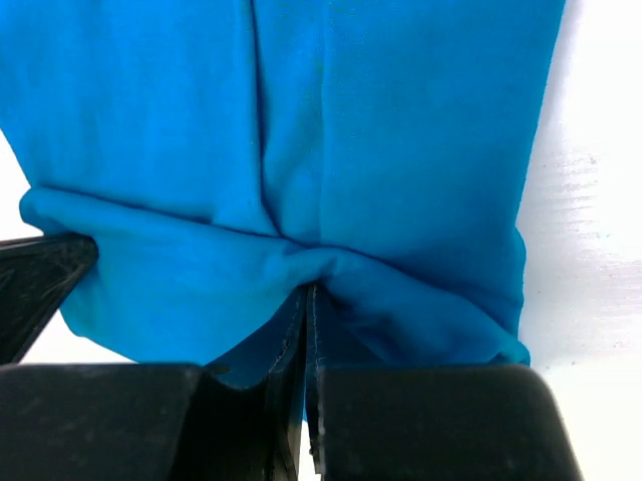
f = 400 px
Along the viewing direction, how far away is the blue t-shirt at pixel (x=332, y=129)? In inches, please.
Approximately 4.8 inches.
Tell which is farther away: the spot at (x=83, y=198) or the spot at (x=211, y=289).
The spot at (x=83, y=198) lies farther out.
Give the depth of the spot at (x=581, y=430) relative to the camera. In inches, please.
Estimated at 5.0 inches.
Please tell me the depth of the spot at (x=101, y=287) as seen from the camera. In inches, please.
8.2 inches.
